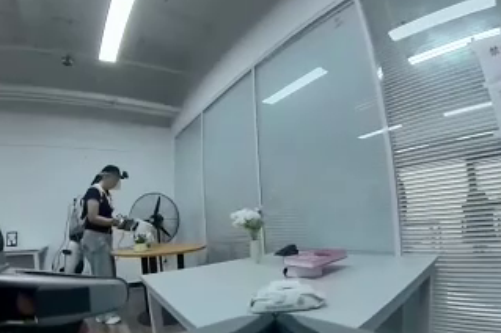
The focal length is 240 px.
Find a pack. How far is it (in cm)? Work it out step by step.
Position in the image: (285, 297)
Edges: (253, 296), (321, 296)
Size in the image = 321 - 253 = 68 px
True size ~ 17.7 cm
Distance = focal length * true size / size in the image = 240 * 17.7 / 68 = 62.5 cm
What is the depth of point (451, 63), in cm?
90.4
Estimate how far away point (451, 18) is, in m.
0.86
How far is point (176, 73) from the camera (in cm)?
297.9
